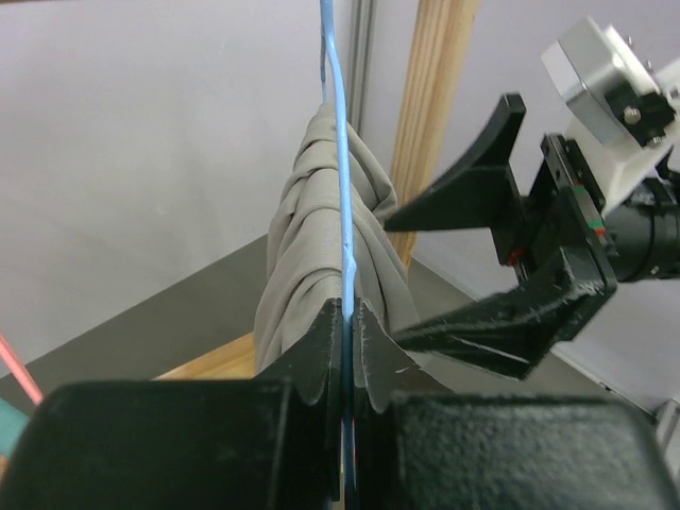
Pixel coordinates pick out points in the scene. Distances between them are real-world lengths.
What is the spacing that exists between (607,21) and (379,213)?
1.368 feet

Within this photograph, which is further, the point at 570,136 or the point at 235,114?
the point at 235,114

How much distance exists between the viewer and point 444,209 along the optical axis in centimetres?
29.2

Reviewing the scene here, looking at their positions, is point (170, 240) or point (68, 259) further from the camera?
point (170, 240)

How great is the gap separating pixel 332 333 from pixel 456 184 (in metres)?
0.193

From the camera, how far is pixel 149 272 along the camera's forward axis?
721 millimetres

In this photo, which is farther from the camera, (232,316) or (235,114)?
(232,316)

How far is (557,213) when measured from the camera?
0.688ft

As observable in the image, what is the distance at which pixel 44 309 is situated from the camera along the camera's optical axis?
61.6cm

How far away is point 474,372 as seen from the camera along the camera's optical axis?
684 millimetres

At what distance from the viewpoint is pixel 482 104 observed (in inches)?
26.17

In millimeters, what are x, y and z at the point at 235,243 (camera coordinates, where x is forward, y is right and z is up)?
(839, -223, 24)

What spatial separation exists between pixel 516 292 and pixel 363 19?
0.684 m

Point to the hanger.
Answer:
[343,159]

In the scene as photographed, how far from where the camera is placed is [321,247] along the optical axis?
0.252m

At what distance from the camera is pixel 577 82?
164 millimetres

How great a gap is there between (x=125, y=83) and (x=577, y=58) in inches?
21.36

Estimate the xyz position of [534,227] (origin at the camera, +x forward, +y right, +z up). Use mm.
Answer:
(247, 113, 17)
